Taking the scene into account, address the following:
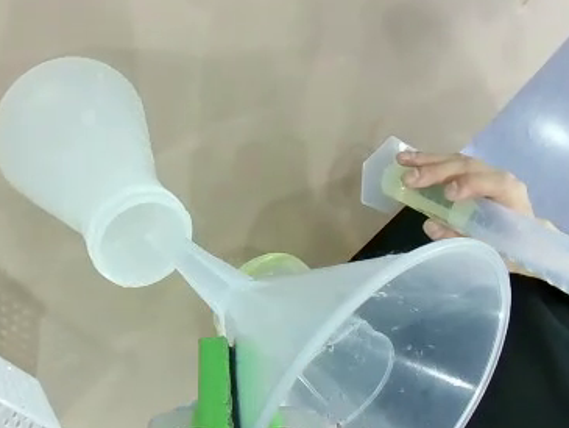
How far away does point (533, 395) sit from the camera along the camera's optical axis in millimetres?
452

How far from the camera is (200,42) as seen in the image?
39.1 cm

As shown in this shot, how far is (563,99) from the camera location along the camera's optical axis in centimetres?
225.9

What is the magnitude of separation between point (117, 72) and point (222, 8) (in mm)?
90

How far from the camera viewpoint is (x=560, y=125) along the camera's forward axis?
2.334 metres

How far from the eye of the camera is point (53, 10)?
0.326m

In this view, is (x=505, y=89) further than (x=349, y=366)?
Yes

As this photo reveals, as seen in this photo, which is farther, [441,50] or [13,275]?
[441,50]

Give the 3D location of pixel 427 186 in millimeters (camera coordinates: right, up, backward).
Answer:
(118, 23, -454)

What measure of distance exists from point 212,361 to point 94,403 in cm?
41.2

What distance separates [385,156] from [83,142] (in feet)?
1.041

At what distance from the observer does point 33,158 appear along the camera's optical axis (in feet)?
1.005

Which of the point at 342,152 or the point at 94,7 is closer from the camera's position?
the point at 94,7

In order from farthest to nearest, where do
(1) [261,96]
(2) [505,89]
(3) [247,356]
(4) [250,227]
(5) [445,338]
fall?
(2) [505,89], (4) [250,227], (1) [261,96], (5) [445,338], (3) [247,356]

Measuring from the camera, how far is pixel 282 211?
1.643 ft

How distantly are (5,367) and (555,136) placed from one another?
2.474 m

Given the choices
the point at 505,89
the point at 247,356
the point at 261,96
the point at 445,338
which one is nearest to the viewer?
the point at 247,356

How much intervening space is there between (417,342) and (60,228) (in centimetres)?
30.9

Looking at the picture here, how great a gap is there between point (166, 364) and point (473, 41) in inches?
17.39

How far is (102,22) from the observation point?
34.7 cm

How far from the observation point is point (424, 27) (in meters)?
0.495

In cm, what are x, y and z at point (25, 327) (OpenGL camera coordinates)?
(-20.6, -9.1, -41.3)

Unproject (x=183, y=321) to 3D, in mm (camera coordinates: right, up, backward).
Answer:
(-91, -97, -498)
